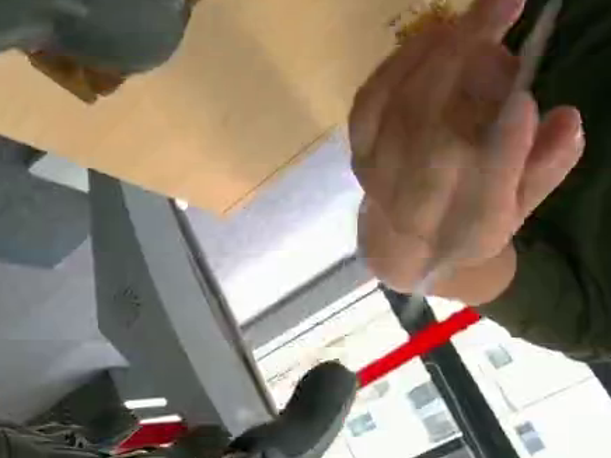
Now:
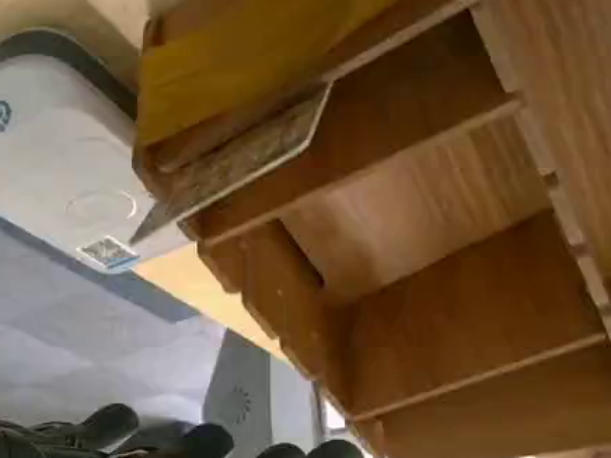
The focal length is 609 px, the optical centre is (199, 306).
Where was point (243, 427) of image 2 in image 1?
[133, 329]
